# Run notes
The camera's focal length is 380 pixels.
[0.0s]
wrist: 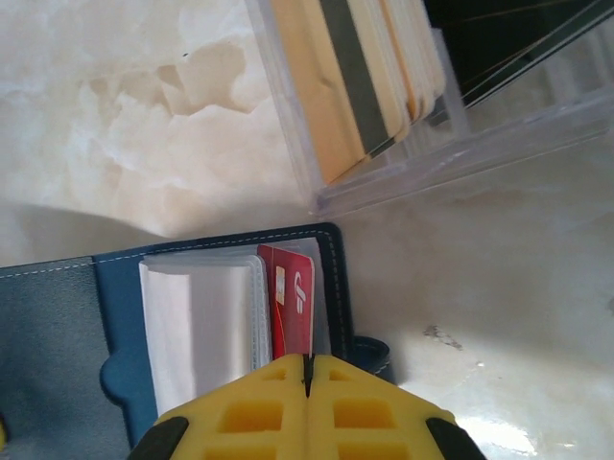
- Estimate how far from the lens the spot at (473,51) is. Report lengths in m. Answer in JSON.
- {"estimate_m": 0.077}
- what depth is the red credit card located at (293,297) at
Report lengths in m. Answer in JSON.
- {"estimate_m": 0.101}
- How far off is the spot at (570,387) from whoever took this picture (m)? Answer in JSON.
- {"estimate_m": 0.114}
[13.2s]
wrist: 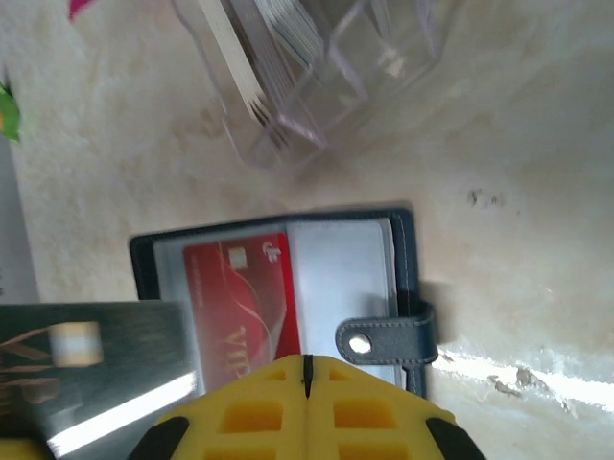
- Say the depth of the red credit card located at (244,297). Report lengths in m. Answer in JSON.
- {"estimate_m": 0.202}
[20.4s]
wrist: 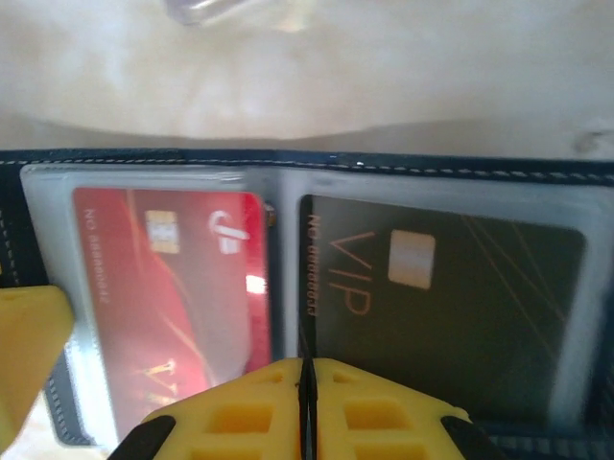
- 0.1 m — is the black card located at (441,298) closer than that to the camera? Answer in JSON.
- {"estimate": true}
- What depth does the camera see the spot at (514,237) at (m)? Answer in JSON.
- {"estimate_m": 0.079}
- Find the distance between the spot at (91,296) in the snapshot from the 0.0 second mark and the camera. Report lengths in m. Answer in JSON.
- {"estimate_m": 0.154}
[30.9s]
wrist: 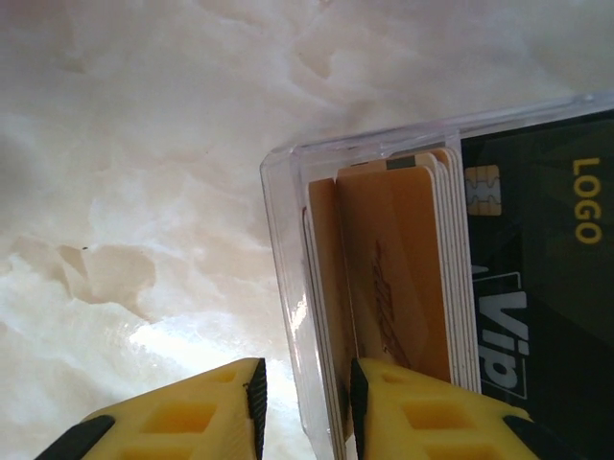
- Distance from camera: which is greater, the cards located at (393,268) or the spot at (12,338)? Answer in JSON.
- {"estimate": "spot at (12,338)"}
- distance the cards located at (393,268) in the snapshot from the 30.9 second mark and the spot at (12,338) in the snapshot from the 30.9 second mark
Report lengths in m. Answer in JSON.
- {"estimate_m": 0.161}
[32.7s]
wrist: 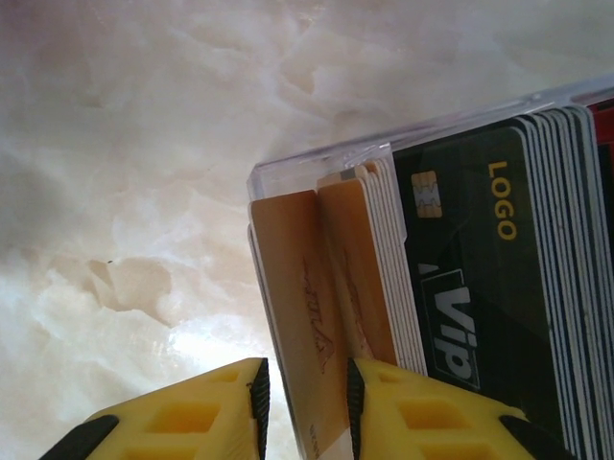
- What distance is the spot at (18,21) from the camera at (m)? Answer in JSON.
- {"estimate_m": 0.152}
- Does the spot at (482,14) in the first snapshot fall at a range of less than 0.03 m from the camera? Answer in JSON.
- {"estimate": false}
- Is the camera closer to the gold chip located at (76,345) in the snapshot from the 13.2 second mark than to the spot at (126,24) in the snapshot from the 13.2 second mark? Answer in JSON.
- {"estimate": true}
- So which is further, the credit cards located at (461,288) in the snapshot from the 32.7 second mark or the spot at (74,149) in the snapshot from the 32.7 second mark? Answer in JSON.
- {"estimate": "spot at (74,149) in the snapshot from the 32.7 second mark"}
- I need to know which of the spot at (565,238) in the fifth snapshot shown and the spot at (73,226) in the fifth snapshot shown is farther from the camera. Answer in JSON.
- {"estimate": "spot at (73,226) in the fifth snapshot shown"}
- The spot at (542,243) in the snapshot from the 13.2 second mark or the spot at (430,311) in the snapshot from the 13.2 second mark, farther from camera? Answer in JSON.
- {"estimate": "spot at (430,311) in the snapshot from the 13.2 second mark"}
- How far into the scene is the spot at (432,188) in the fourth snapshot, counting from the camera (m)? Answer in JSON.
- {"estimate_m": 0.072}
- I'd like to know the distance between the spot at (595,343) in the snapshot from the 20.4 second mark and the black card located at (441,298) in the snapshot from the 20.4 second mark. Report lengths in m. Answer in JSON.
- {"estimate_m": 0.034}
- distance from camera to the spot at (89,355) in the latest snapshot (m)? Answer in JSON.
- {"estimate_m": 0.172}
